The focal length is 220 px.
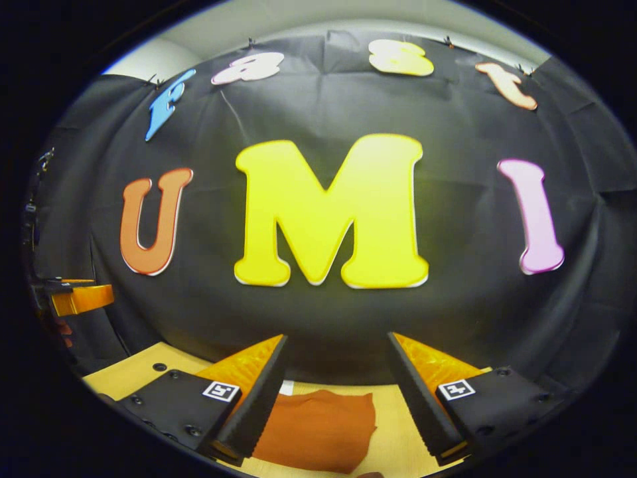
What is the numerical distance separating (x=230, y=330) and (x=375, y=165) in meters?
0.353

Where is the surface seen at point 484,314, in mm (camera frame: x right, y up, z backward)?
(269, -140, -248)

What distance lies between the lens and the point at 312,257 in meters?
0.270

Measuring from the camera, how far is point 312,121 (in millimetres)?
264

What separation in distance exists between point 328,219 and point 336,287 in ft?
0.330

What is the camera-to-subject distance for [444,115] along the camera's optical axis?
0.762ft

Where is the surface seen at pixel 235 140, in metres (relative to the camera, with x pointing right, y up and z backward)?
(-0.135, 0.176, -0.285)

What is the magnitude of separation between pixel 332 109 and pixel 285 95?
3.74 inches

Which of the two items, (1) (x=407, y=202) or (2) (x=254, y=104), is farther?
(2) (x=254, y=104)

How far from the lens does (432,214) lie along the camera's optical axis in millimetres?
244

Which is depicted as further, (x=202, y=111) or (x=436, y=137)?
(x=202, y=111)

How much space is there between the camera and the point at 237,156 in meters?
0.284

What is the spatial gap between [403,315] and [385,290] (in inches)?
2.12

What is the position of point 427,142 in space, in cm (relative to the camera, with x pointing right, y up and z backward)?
(14.7, 15.5, -23.8)

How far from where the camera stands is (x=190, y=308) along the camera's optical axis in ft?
1.021

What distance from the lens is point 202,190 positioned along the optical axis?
298 millimetres

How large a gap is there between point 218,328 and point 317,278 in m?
0.205

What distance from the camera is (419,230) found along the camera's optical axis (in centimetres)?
24.9

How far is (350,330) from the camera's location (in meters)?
0.273

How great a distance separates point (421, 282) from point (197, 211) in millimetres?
355
